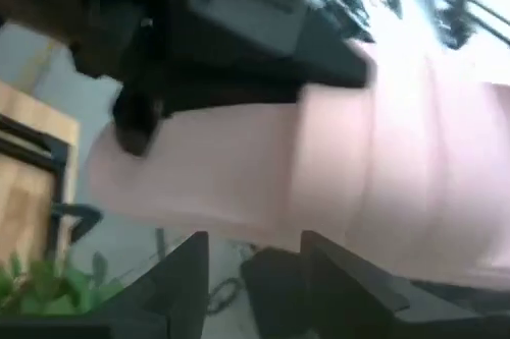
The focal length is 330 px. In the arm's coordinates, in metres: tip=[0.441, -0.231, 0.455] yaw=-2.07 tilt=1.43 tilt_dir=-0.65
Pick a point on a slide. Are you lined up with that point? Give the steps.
Slide: at (384, 162)
Going straight down, the gripper lands: below the picture
Gap right in the picture ≈ 0.013 m
Gap up in the picture ≈ 0.015 m
Picture right, in the arm's axes = (cos(yaw), sin(yaw)) = (cos(-2.07), sin(-2.07)) = (-0.479, -0.878)
Picture up, in the arm's axes = (-sin(yaw), cos(yaw)) = (0.878, -0.479)
Move = gap right × picture right + gap up × picture up = 0.013 × (-0.479, -0.878) + 0.015 × (0.878, -0.479) = (0.007, -0.019) m
Target = tip + move = (0.441, -0.231) + (0.007, -0.019) = (0.448, -0.250) m
Length of the move = √(0.007² + (-0.019)²) = 0.02025 m
Lined up (within 0.02 m)? 0.02025 ≥ 0.02, so no
